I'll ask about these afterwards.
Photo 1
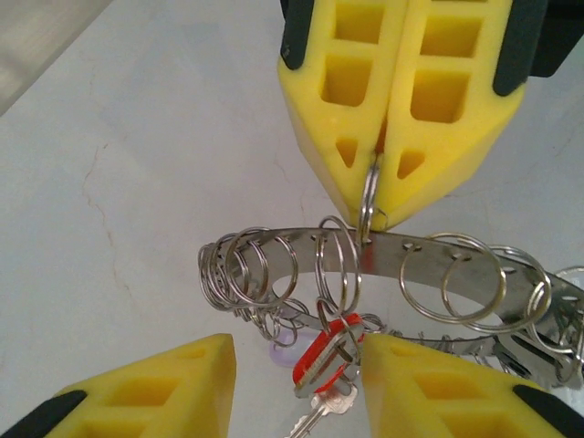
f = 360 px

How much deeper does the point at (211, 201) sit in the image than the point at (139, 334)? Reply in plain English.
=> The extra depth of the point at (211, 201) over the point at (139, 334) is 5 cm.
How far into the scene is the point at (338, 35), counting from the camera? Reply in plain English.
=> The distance from the camera to the point at (338, 35) is 8 cm.
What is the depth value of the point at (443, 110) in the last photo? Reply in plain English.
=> The camera's distance to the point at (443, 110) in the last photo comes out to 8 cm.
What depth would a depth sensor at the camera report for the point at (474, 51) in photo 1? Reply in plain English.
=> The point at (474, 51) in photo 1 lies at roughly 7 cm from the camera.
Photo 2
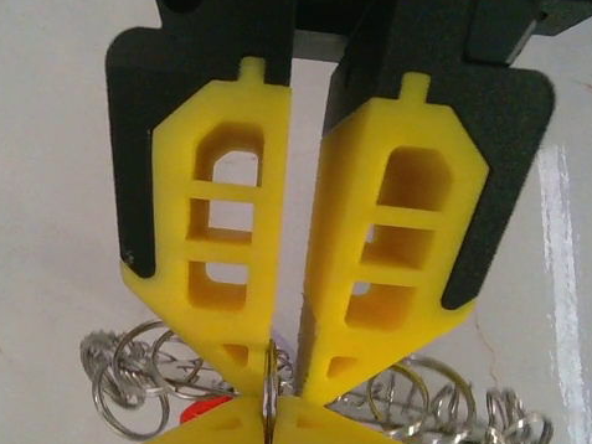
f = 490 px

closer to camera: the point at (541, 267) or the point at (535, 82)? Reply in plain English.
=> In the comparison between the point at (541, 267) and the point at (535, 82), the closer to the camera is the point at (535, 82).
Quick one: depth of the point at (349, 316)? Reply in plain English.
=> From where the picture was taken, the point at (349, 316) is about 9 cm away.
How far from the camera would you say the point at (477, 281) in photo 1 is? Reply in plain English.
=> In camera coordinates, the point at (477, 281) in photo 1 has a depth of 10 cm.
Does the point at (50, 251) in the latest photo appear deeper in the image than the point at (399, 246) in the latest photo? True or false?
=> true
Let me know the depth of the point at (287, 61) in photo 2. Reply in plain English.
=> The image puts the point at (287, 61) in photo 2 at a depth of 7 cm.
